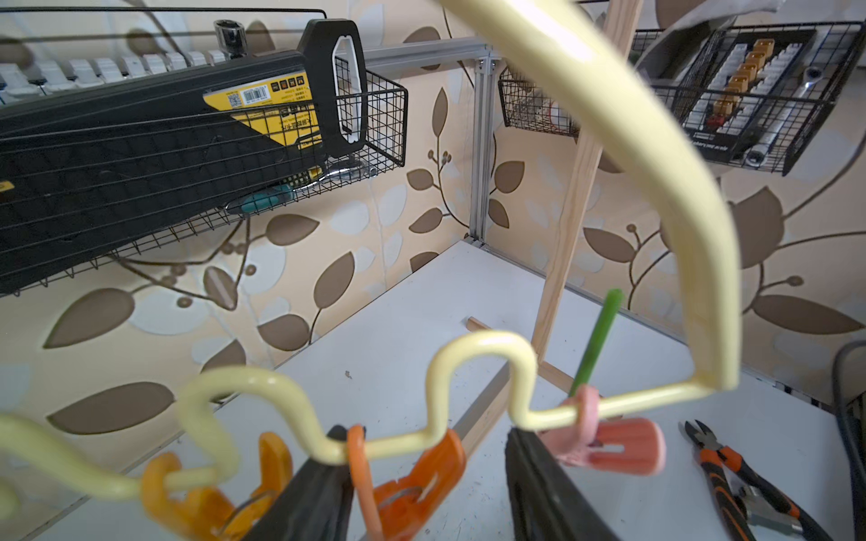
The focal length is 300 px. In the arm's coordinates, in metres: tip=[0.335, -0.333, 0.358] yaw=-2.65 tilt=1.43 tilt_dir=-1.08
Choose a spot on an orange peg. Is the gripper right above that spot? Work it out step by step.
Orange peg: pixel (417, 473)
Where the gripper would land: (432, 440)
Offset right in the picture ≈ -0.005 m
Offset up in the picture ≈ -0.004 m
Picture right, in the arm's axes = (cos(yaw), sin(yaw)) = (cos(-2.65), sin(-2.65)) = (-0.882, -0.472)
Picture up, in the arm's axes = (-sin(yaw), cos(yaw)) = (0.472, -0.882)
Move = offset right × picture right + offset up × picture up = -0.005 × (-0.882, -0.472) + (-0.004) × (0.472, -0.882) = (0.003, 0.006) m
Target = tip + move = (0.335, -0.333) + (0.003, 0.006) = (0.338, -0.327) m
Distance to move = √(0.003² + 0.006²) = 0.007 m
Lined up (within 0.02 m)? 0.007 < 0.02, so yes
